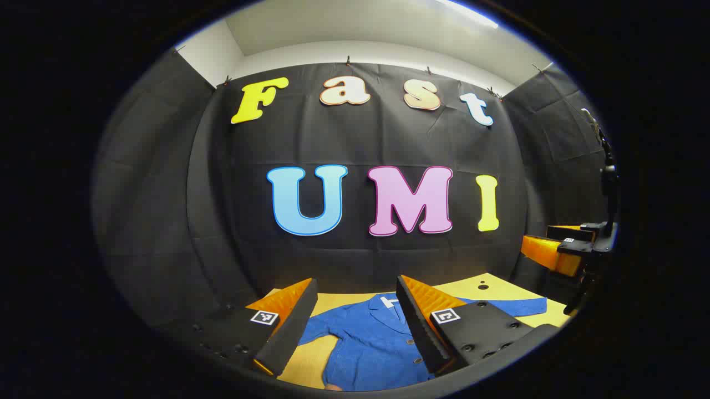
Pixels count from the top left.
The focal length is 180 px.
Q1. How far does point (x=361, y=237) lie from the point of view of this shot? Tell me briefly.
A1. 68.0 centimetres.

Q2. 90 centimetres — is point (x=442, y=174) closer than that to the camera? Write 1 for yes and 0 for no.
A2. 1

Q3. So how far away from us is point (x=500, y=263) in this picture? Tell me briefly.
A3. Maybe 66.9 centimetres.

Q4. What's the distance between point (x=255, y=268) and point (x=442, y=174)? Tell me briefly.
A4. I get 96.4 centimetres.

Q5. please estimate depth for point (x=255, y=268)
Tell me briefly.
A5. Depth: 68.5 centimetres.

